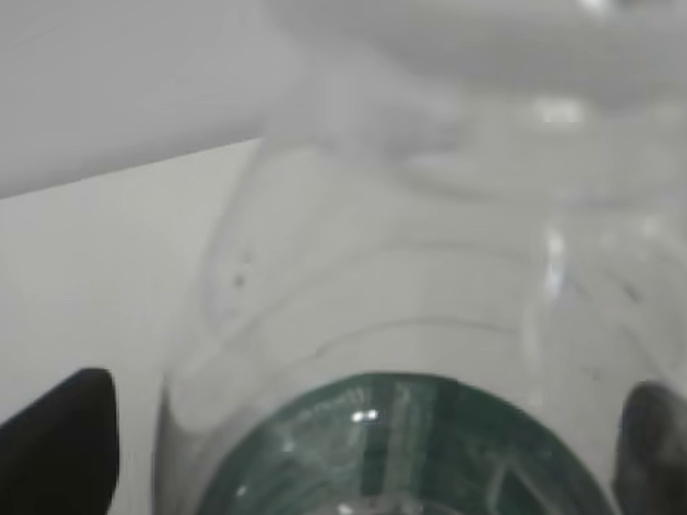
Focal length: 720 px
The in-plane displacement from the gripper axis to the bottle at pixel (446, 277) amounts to 0.025 metres right and 0.036 metres down.
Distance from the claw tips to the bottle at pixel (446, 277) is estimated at 0.131 metres.
